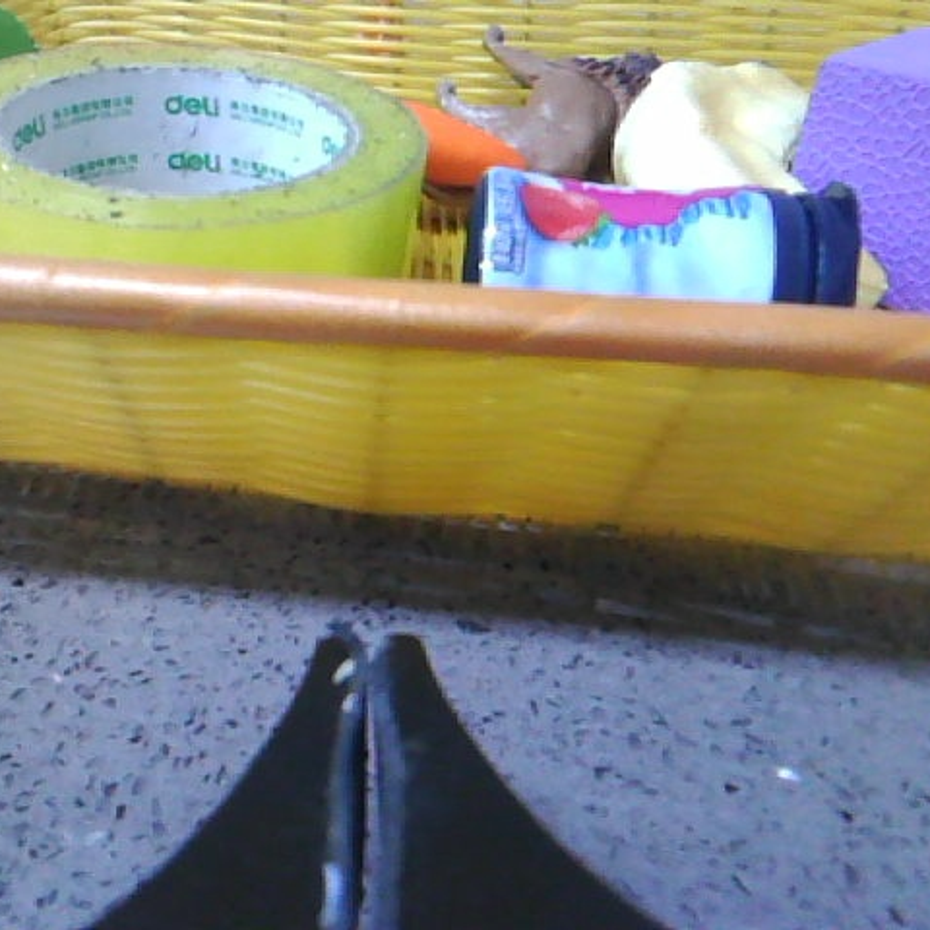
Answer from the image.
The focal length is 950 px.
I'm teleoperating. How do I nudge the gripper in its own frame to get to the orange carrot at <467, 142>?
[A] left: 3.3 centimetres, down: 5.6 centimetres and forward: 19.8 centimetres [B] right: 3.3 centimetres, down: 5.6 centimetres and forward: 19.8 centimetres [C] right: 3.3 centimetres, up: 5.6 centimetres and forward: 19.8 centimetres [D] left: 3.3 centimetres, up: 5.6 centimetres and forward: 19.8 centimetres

C

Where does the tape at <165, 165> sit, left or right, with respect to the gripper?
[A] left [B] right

A

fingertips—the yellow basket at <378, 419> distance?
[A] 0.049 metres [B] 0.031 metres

A

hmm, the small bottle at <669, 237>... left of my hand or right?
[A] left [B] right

B

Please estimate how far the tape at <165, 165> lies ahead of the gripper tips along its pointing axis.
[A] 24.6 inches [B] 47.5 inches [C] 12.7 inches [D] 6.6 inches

D

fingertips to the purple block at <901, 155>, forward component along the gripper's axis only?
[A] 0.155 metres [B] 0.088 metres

A

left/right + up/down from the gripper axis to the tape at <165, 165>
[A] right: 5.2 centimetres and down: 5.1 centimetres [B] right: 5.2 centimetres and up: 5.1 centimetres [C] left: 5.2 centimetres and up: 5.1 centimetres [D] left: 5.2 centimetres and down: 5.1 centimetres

C

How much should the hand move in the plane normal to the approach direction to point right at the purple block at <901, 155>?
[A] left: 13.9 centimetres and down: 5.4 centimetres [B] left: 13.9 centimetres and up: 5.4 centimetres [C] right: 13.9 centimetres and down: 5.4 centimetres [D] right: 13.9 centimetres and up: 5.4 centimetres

D

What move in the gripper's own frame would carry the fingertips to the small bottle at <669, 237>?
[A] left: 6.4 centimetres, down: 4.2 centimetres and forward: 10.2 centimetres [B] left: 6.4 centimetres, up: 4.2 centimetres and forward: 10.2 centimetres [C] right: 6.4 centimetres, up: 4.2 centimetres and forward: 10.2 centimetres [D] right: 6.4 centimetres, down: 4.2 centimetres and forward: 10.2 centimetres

C

